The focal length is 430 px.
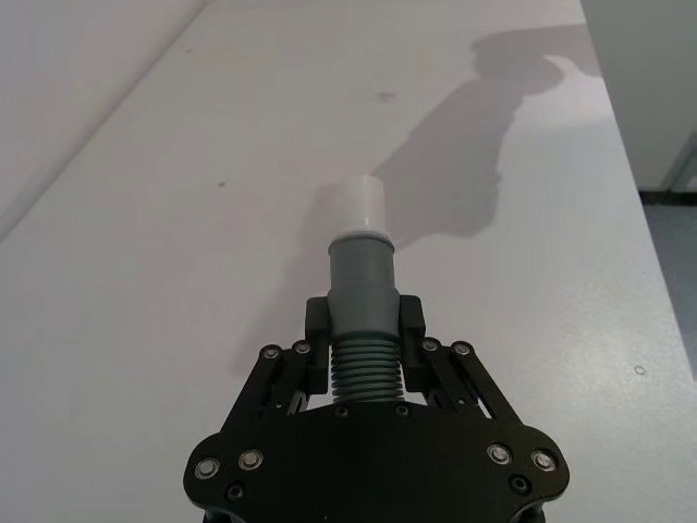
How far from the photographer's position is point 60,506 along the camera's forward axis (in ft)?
0.707

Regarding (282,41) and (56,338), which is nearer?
(56,338)

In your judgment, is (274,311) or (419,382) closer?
(419,382)

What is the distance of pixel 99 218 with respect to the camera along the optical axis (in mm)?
338

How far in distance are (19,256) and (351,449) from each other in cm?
32.9

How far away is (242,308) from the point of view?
0.280 m

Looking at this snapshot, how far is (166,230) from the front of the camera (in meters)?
0.328

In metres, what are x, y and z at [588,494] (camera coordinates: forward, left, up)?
(0.201, -0.114, -0.109)

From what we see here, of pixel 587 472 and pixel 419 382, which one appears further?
pixel 587 472

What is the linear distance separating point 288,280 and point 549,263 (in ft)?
0.571

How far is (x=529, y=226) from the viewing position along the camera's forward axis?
301 mm

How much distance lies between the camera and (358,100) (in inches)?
16.13

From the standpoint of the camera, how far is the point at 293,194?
340 mm

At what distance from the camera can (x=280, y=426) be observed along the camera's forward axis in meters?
0.109

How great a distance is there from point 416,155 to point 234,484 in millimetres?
306

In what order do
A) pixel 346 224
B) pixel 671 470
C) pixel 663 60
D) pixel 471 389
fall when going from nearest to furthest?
pixel 471 389
pixel 346 224
pixel 671 470
pixel 663 60

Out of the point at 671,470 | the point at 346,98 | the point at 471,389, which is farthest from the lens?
the point at 346,98

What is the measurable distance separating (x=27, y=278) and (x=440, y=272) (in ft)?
0.957

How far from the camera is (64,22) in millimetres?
402

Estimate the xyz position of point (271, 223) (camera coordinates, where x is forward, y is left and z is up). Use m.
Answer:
(0.323, 0.057, 0.029)

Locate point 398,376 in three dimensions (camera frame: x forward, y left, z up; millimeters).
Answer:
(153, -18, -41)

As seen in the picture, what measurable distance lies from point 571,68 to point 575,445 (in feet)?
1.165

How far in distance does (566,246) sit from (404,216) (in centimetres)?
11.2
